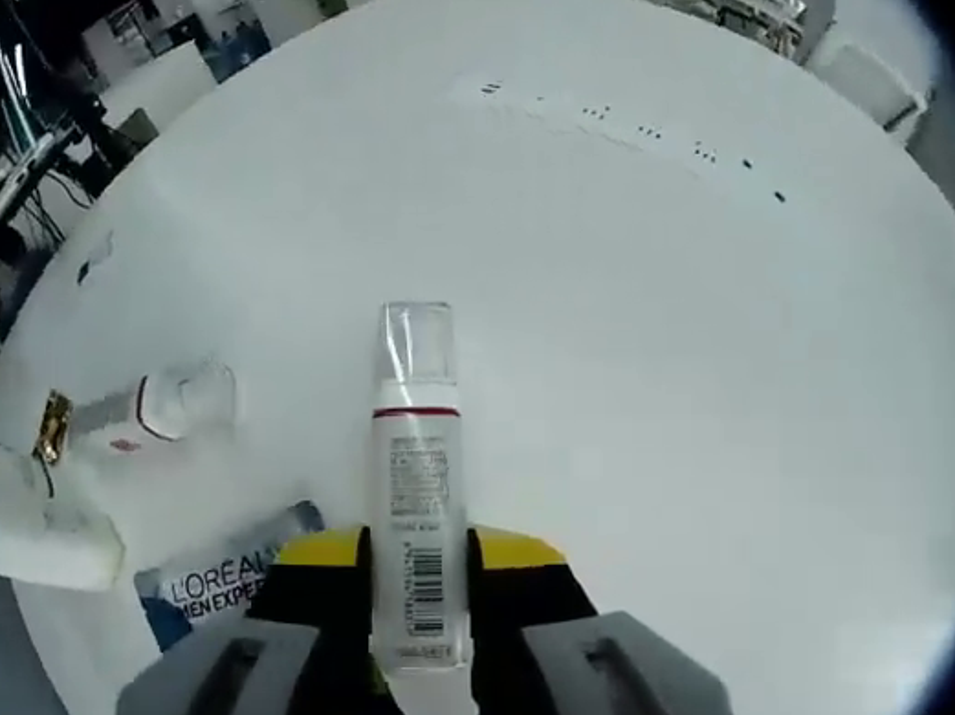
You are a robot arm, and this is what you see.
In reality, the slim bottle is 1.1 in wide.
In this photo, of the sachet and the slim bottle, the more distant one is the sachet.
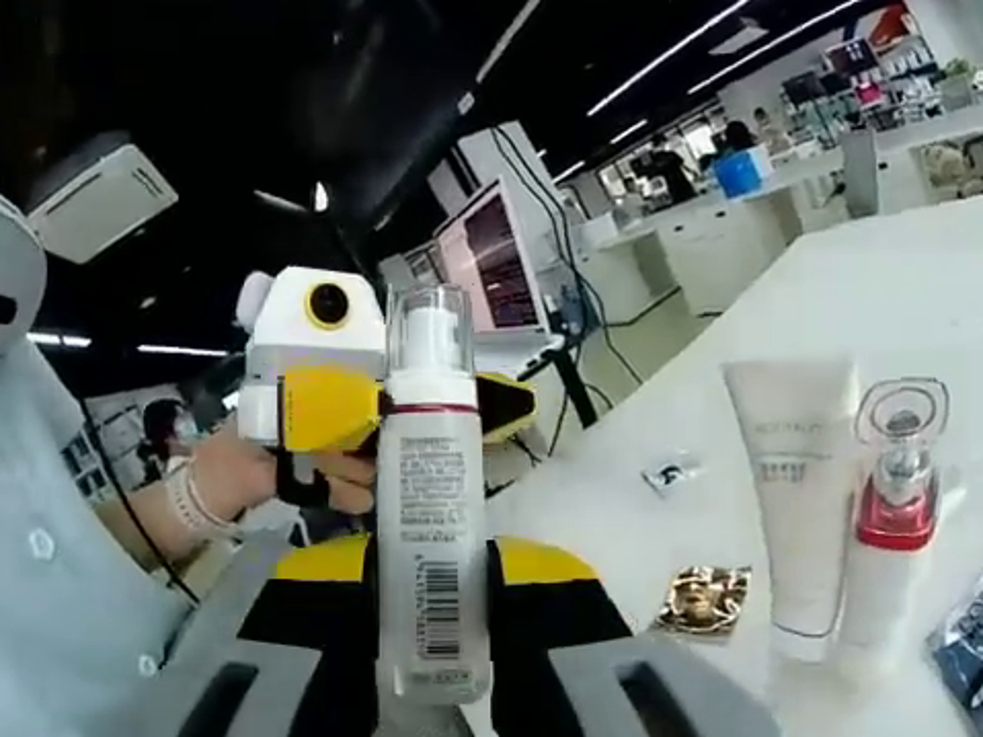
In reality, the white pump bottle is 1.1 in wide.
